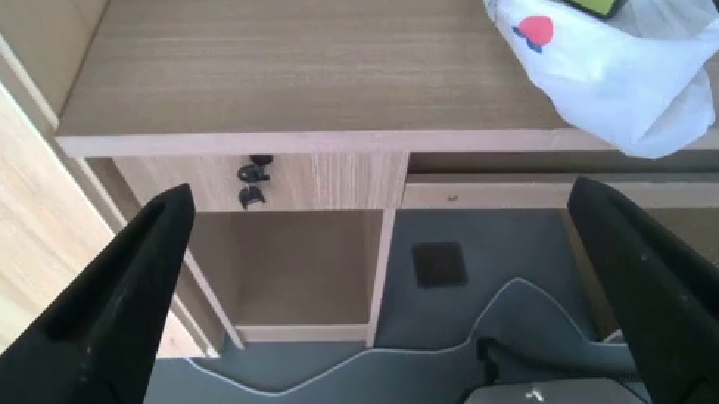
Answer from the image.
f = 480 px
- What distance is the bag at (615, 46) from the camera at (millimetres)?
= 376
- How far from the bag at (615, 46) is the surface at (450, 379) (millimetres)?
= 786
- The surface at (450, 379) is further than the surface at (332, 103) by how much (millimetres)?
= 551
- Tell me how far into the scene the surface at (467, 90) sits, measured from the camera. Answer in millimetres.
= 464
- What's the range from the camera to the surface at (703, 282) (millimetres)?
= 96
- distance from camera to the surface at (470, 236) (millimetres)?
= 1196
